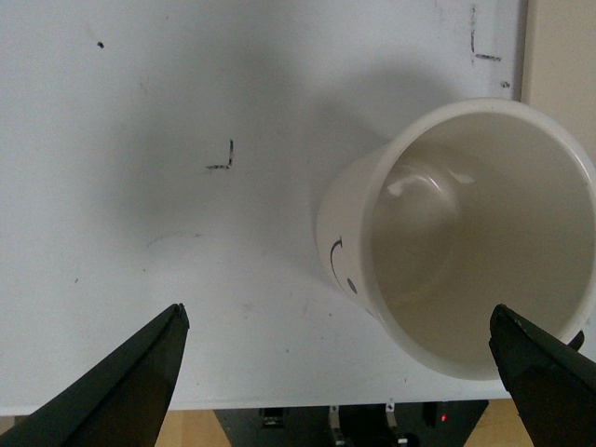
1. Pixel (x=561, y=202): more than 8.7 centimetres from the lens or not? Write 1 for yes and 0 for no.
1
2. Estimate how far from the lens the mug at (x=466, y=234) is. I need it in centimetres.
20.0 centimetres.
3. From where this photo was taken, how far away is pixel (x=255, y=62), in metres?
0.194 metres.
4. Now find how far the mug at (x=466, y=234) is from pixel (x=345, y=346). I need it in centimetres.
8.9 centimetres.
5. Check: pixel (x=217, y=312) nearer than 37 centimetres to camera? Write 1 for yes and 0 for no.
1
